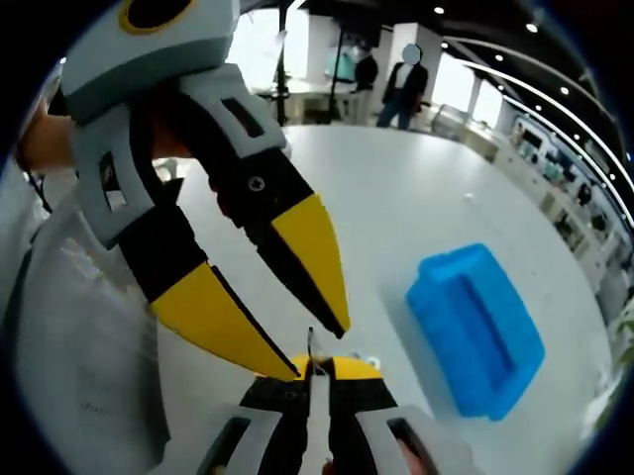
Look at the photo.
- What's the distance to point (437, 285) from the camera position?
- Roughly 0.166 metres.
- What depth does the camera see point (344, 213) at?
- Roughly 0.302 metres.
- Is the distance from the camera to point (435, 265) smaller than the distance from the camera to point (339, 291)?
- No.
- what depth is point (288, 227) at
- Roughly 0.066 metres.
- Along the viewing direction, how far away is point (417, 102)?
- Roughly 1.493 metres.
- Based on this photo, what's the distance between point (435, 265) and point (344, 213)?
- Roughly 0.155 metres.
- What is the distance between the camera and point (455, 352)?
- Roughly 0.146 metres.
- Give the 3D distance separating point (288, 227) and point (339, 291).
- Roughly 0.029 metres.
